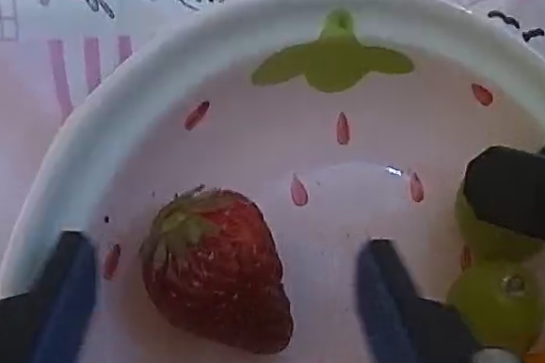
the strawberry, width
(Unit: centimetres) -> About 3.2 cm.
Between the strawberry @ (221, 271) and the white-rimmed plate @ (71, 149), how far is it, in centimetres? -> About 4.4 cm.
